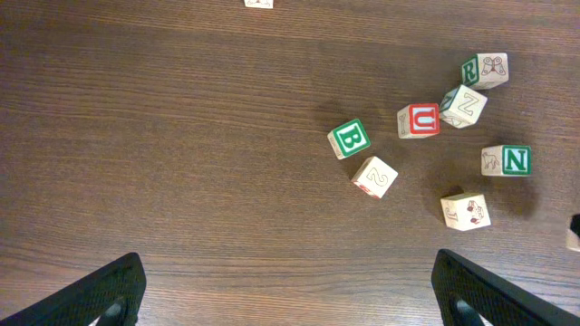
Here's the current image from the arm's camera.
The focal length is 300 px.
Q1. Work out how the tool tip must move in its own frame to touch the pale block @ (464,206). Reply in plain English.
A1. The hand-frame displacement from the fingertips to the pale block @ (464,206) is 17.1 cm to the right, 9.3 cm down and 16.9 cm forward.

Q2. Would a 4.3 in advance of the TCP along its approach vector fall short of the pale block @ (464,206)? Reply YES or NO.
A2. YES.

